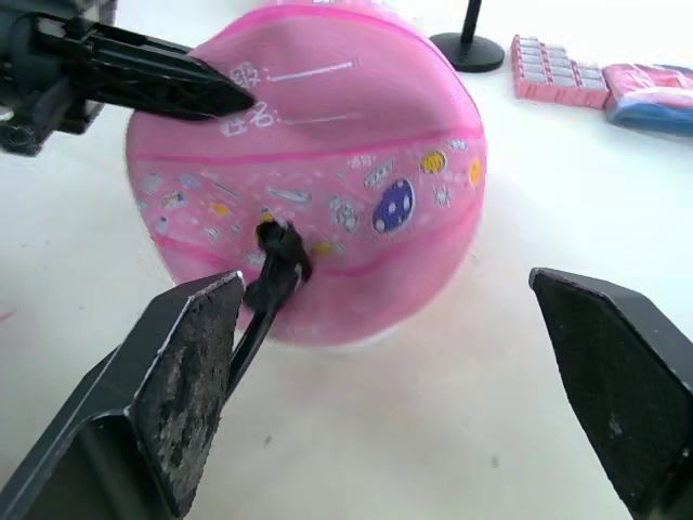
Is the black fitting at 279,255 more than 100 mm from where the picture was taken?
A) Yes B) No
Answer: A
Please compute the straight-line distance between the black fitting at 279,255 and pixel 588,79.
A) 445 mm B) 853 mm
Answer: A
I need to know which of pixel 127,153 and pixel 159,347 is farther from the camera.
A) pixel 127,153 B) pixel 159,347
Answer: A
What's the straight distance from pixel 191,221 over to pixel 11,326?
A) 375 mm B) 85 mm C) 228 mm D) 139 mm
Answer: D
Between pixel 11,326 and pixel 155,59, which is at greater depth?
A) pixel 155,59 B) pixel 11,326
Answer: B
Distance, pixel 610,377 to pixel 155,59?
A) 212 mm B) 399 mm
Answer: A
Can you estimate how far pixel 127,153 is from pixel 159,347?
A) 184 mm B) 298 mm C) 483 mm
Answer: A
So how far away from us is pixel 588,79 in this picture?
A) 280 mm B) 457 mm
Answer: B
